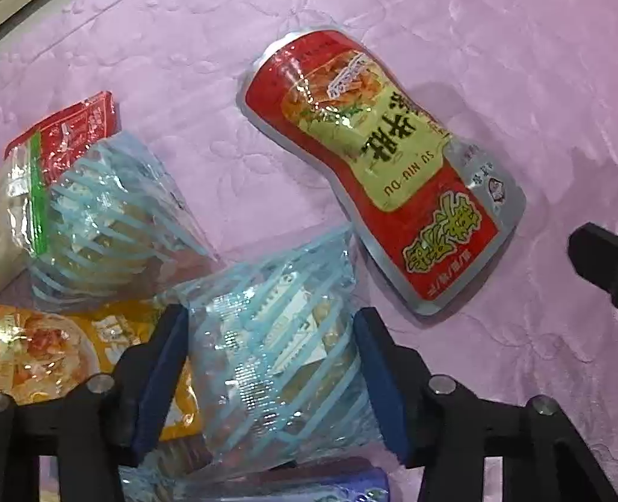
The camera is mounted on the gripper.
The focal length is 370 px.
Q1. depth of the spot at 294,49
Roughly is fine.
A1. Approximately 15 cm.

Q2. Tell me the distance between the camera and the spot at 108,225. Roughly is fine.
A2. It's roughly 12 cm from the lens.

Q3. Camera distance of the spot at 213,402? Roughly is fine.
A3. The camera is 10 cm from the spot at 213,402.

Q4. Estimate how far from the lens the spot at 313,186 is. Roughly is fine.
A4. Estimated at 16 cm.

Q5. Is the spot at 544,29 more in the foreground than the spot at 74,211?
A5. No.

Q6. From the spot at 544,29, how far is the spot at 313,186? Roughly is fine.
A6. Close to 20 cm.

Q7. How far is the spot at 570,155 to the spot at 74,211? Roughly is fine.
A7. 23 cm or so.

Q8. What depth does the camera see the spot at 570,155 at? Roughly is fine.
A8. Approximately 16 cm.

